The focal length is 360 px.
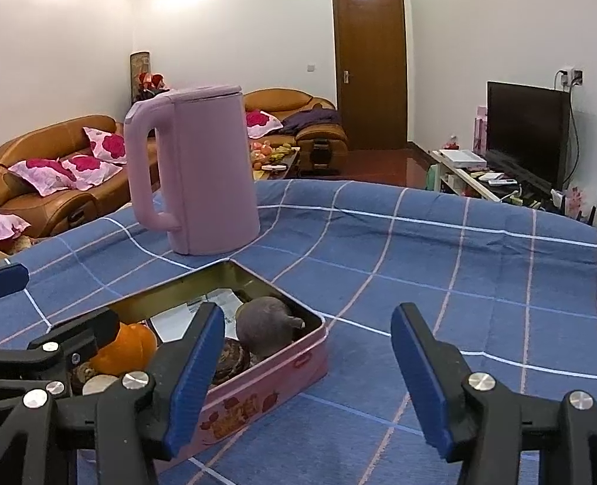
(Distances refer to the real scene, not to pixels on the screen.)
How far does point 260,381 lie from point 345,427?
6.8 cm

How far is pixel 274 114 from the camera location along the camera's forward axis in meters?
3.778

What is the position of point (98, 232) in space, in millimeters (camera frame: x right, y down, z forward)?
(-297, -10, 478)

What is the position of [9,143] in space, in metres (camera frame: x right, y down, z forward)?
(-2.191, -0.687, 1.986)

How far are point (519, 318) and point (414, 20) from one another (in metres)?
4.410

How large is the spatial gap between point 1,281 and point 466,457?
0.814ft

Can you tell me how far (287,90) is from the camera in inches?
149.83

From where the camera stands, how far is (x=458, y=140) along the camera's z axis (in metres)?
2.816

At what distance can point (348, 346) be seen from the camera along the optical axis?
30.0 centimetres

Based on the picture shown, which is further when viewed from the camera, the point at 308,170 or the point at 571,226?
the point at 308,170

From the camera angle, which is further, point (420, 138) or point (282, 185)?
point (420, 138)

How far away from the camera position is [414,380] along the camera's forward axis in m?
0.093

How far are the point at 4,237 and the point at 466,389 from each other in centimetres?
160.6

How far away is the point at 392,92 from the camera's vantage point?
4069mm

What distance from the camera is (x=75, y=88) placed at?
2.889m

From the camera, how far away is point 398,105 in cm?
414.0

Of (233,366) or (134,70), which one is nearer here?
(233,366)

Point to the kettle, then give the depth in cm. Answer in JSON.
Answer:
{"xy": [208, 170], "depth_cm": 43.7}
